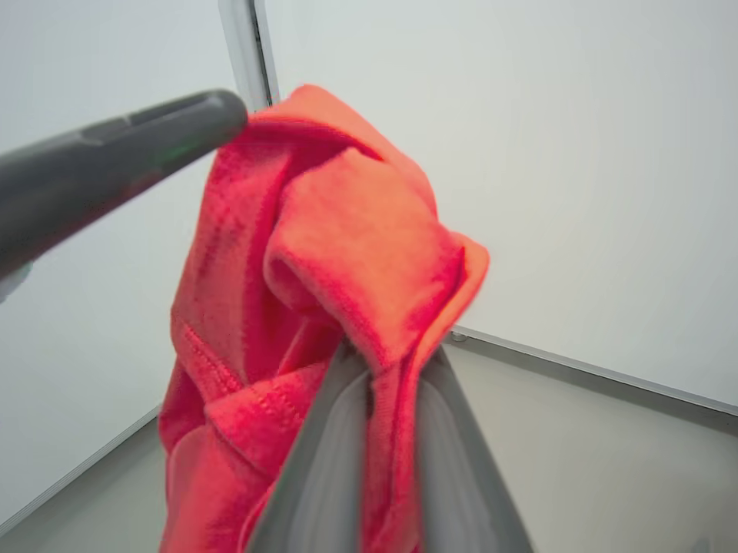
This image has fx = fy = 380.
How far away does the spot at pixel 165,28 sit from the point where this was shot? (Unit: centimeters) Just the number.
60.3
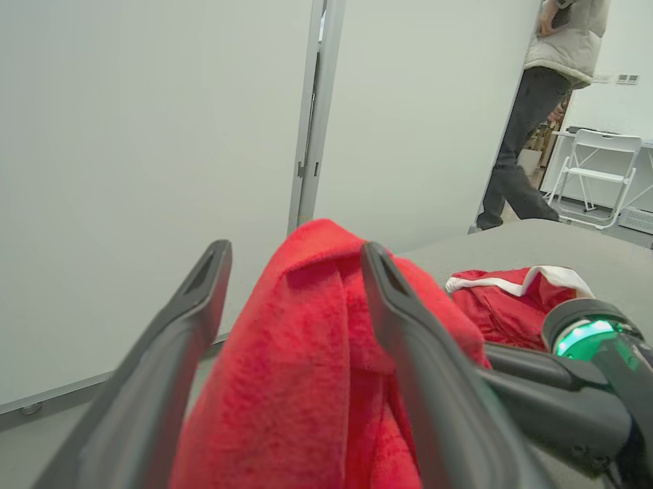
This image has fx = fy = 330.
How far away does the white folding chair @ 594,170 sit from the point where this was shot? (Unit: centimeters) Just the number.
313.6
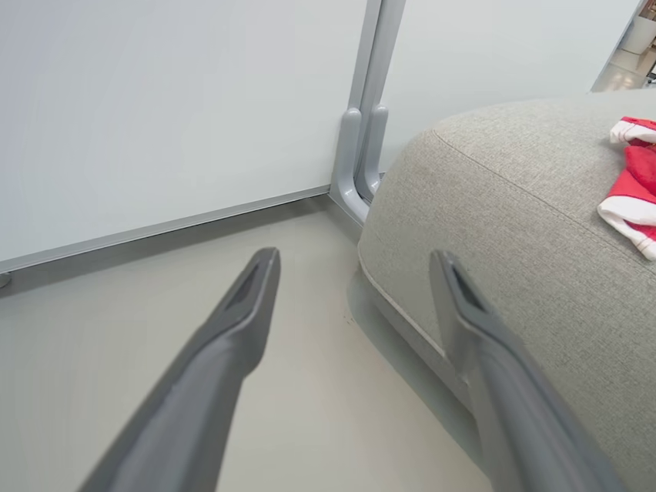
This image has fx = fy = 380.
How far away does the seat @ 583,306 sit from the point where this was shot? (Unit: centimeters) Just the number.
31.8
